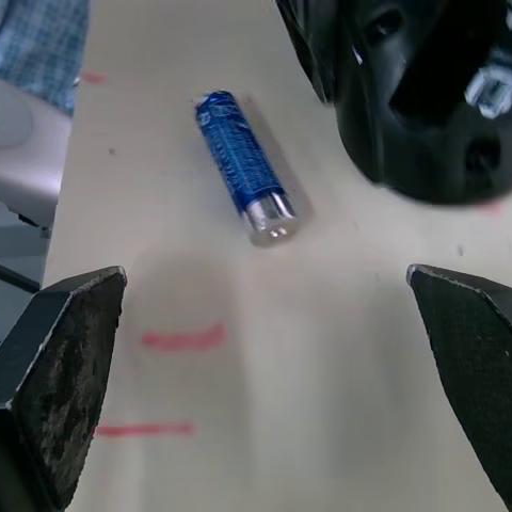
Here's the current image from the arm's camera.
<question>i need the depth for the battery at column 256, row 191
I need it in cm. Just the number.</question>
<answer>11</answer>
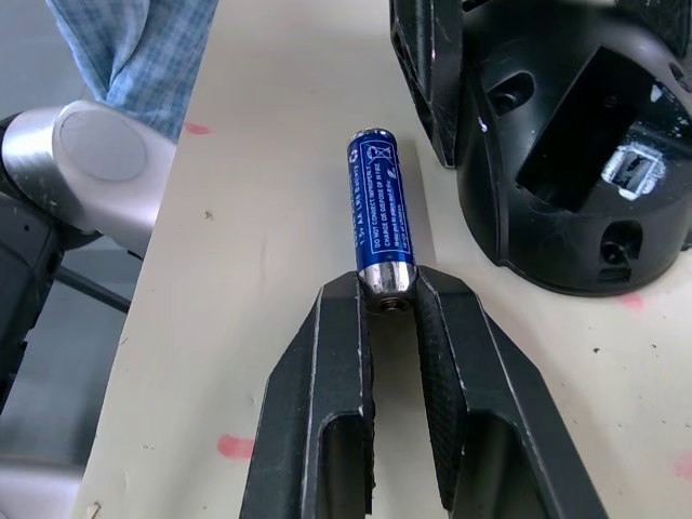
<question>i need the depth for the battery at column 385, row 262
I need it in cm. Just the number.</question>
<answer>9</answer>
